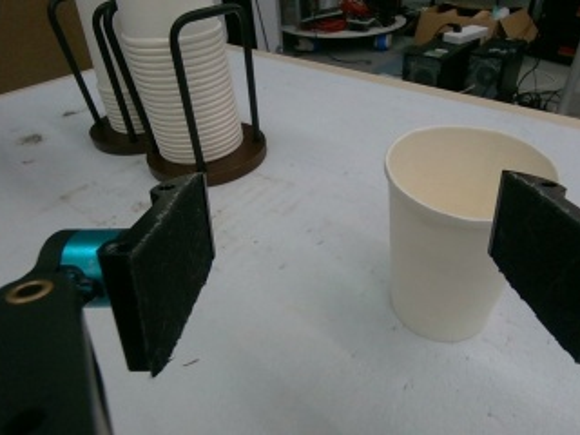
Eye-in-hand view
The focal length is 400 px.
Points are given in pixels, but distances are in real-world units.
From the spot at pixel (519, 33) to the spot at pixel (405, 178) it is 278.2 cm.
The spot at pixel (296, 165) has a depth from the camera of 34.8 cm.
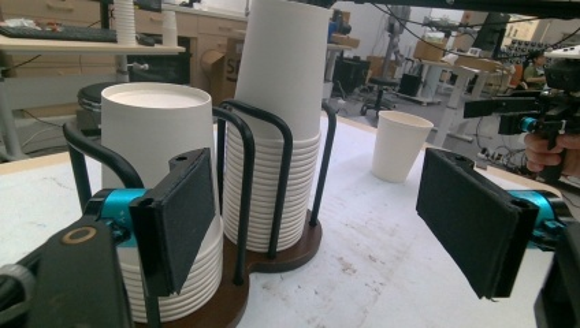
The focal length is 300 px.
From the spot at pixel (73, 160) to the spot at pixel (427, 202) it is 16.7 cm.
The spot at pixel (427, 202) has a depth from the camera of 10.0 cm.
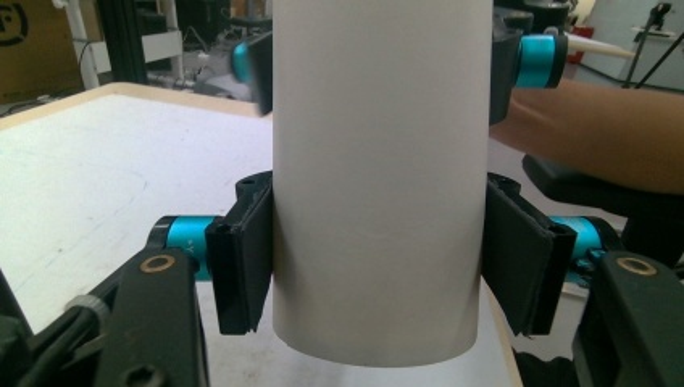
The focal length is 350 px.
From the spot at pixel (533, 284) to the spot at pixel (252, 23) it is 331.8 cm.
The spot at pixel (95, 194) has a depth from the camera of 30.3 cm.
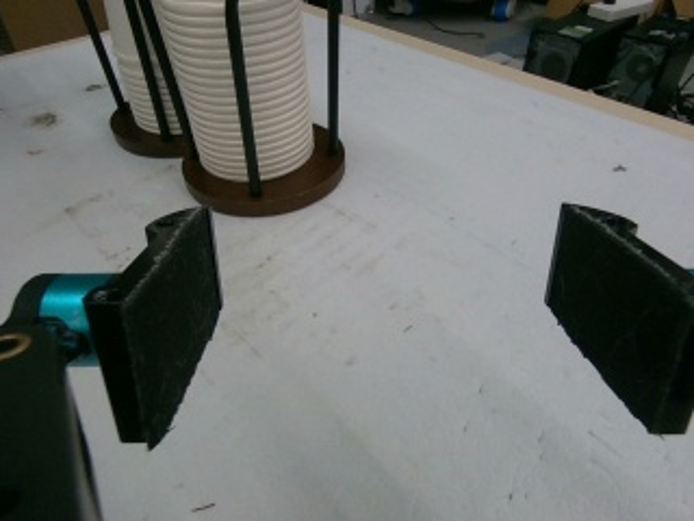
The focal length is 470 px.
From the spot at pixel (645, 194) to the spot at pixel (684, 51) it is 164.0 cm.
The spot at pixel (684, 51) has a depth from the camera of 151.0 cm.
